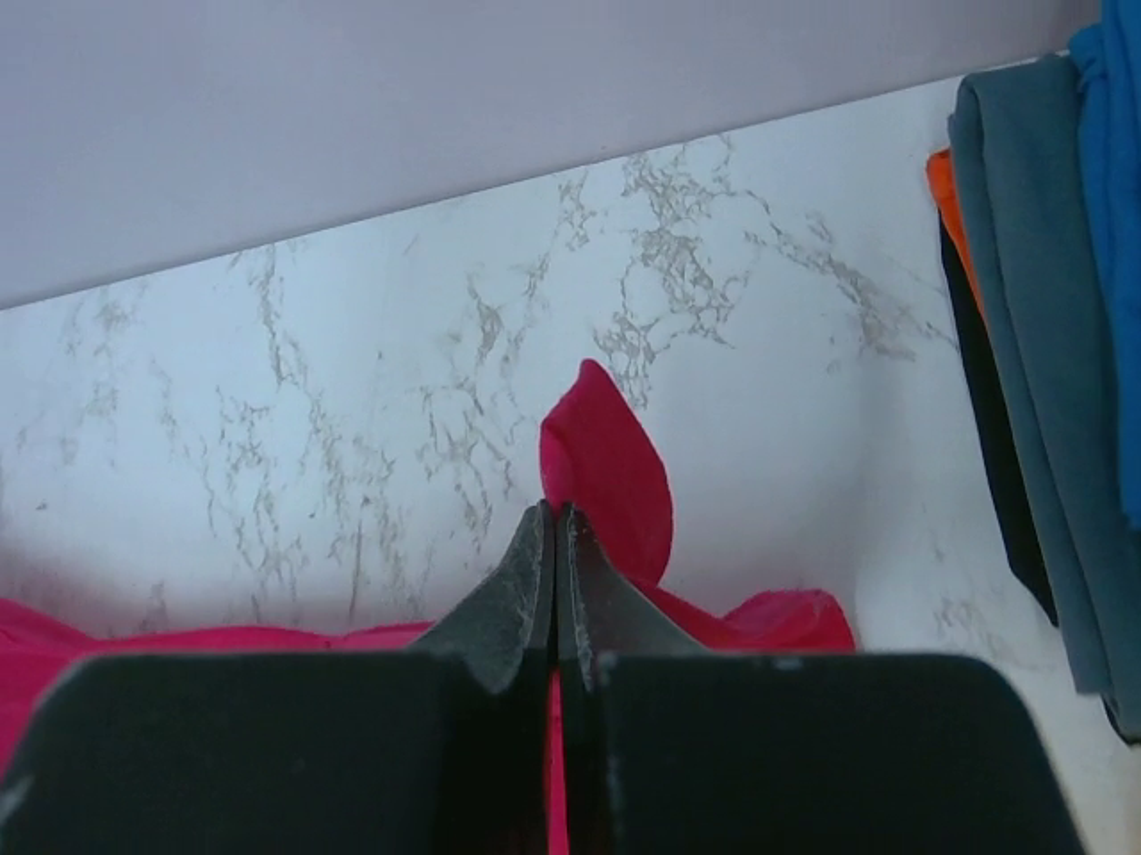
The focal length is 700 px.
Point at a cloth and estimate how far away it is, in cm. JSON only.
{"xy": [1017, 114], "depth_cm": 23.0}
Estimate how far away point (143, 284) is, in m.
0.508
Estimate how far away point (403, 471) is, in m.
0.363
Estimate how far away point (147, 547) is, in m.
0.433
